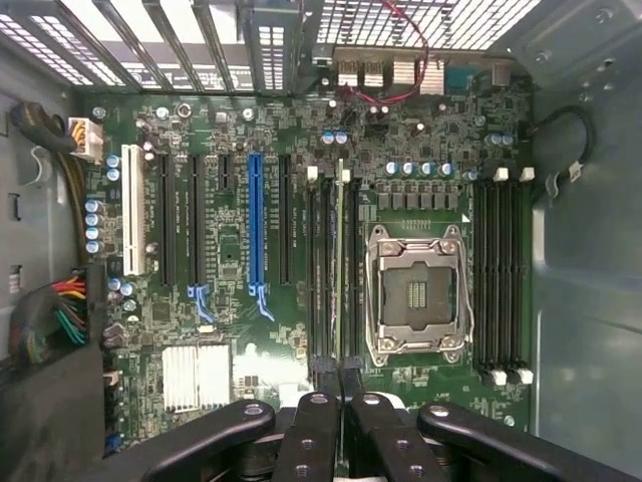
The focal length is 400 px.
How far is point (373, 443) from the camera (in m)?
0.085
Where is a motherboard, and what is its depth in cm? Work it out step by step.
Pixel: (273, 233)
Edges: (107, 270), (474, 256)
Span in pixels = sqrt((474 - 107)^2 + (270 - 256)^2) = 367 px
True span: about 26.2 cm
Distance from the camera = focal length * true span / span in pixels = 400 * 26.2 / 367 = 28.6 cm
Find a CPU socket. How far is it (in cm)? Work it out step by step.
Pixel: (417, 301)
Edges: (416, 239), (420, 352)
Span in pixels = sqrt((420 - 416)^2 + (352 - 239)^2) = 113 px
True span: about 8.2 cm
Distance from the camera = focal length * true span / span in pixels = 400 * 8.2 / 113 = 29.0 cm
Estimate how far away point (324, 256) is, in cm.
28.3
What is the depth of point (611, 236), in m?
0.231
